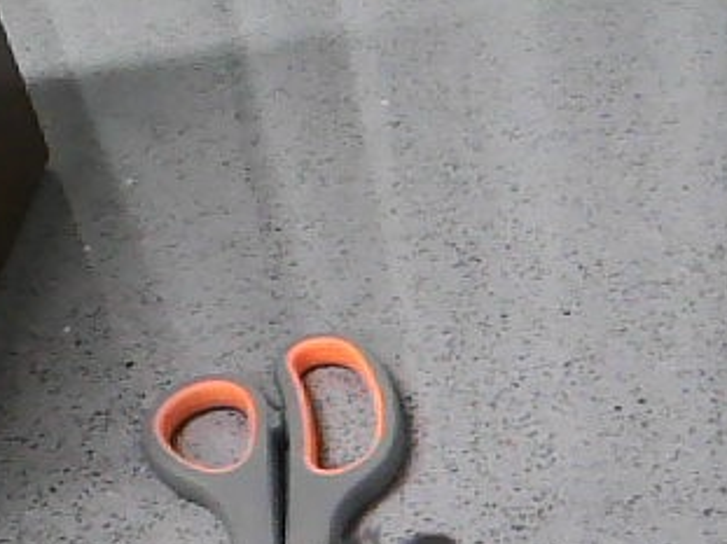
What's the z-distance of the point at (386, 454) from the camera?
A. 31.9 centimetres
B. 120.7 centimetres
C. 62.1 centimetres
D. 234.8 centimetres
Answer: A
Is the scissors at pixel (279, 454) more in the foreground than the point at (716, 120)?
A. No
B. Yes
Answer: B
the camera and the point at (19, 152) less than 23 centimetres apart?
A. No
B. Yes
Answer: A
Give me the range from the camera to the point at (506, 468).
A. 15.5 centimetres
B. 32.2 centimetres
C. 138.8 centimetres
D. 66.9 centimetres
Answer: B
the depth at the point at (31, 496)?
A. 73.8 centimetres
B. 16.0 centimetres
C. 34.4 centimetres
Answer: C
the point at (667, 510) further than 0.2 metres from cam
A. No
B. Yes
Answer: B
